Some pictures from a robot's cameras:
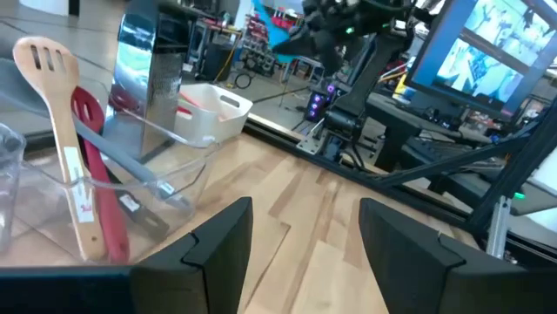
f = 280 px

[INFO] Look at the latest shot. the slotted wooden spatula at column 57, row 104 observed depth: 32.0 centimetres.
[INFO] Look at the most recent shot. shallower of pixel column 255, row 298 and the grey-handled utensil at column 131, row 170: Pixel column 255, row 298.
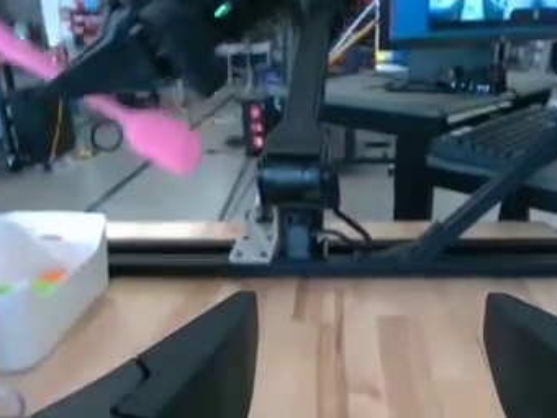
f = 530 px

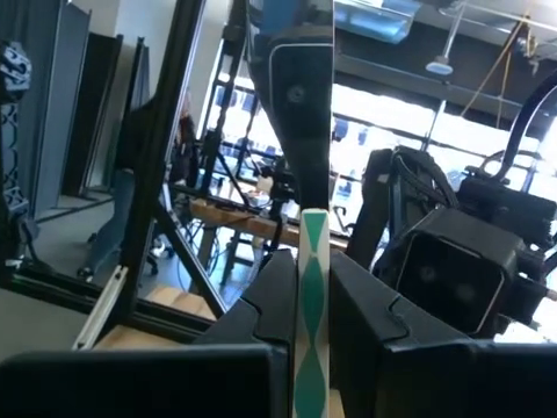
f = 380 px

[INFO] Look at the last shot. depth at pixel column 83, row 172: 360.2 centimetres.
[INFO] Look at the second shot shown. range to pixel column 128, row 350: 50.9 centimetres.
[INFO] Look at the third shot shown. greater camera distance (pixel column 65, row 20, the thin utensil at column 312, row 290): Pixel column 65, row 20.
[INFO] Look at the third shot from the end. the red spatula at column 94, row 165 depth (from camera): 32.7 centimetres.
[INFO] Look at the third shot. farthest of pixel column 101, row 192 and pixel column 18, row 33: Pixel column 101, row 192.
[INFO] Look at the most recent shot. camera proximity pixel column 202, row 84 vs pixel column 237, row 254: Pixel column 237, row 254.
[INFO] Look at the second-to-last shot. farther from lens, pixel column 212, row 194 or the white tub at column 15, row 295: Pixel column 212, row 194.
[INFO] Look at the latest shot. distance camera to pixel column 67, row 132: 328.5 centimetres.
